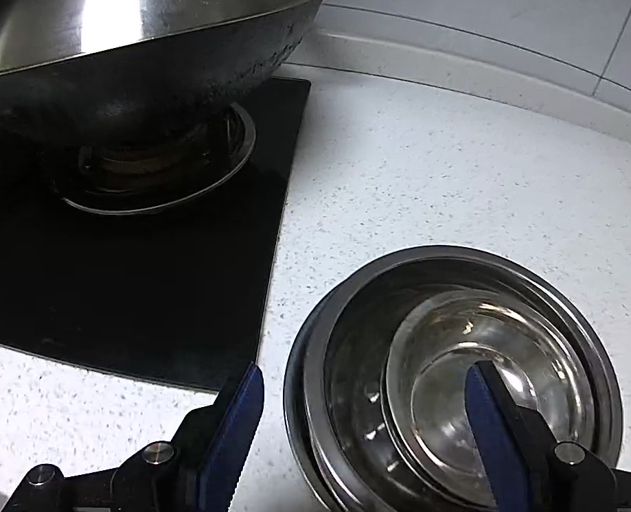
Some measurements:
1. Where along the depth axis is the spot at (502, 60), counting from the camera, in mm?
Looking through the camera, the spot at (502, 60) is about 499mm away.
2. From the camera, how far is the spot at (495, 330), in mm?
The distance from the camera to the spot at (495, 330) is 231mm.
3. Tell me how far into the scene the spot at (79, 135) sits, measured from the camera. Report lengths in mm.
From the viewpoint of this photo, the spot at (79, 135) is 231mm away.
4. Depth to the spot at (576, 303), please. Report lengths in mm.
The estimated depth of the spot at (576, 303) from the camera is 298mm.
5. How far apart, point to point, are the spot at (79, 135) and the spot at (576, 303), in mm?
As the crow flies, the spot at (79, 135) to the spot at (576, 303) is 387mm.
